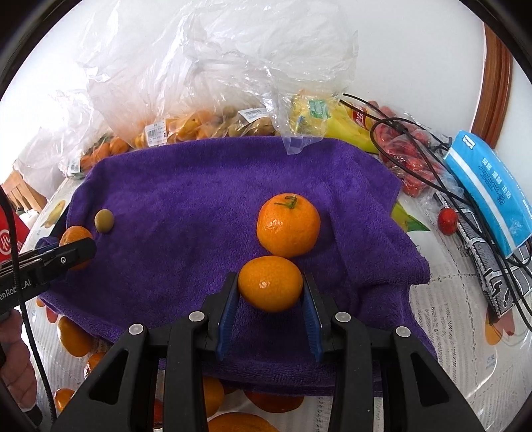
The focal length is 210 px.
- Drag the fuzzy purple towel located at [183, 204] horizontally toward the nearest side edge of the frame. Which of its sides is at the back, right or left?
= right
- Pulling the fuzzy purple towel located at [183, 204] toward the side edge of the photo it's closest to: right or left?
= left
